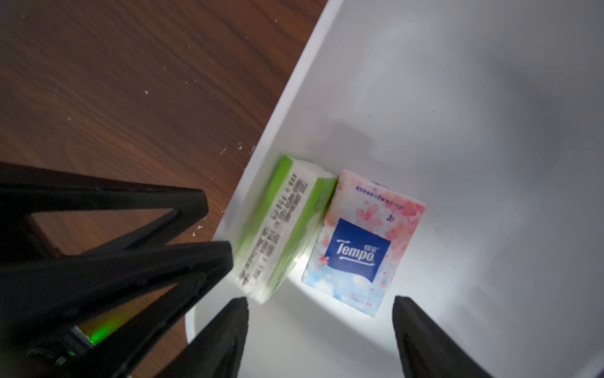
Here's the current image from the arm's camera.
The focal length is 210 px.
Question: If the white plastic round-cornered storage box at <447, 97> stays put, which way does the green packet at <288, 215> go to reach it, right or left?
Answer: right

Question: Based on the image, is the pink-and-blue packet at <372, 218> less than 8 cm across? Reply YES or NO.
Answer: YES.

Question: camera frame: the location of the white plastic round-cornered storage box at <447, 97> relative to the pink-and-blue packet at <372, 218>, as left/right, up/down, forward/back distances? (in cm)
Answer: right by 5.2, then up by 7.3, then forward by 0.7

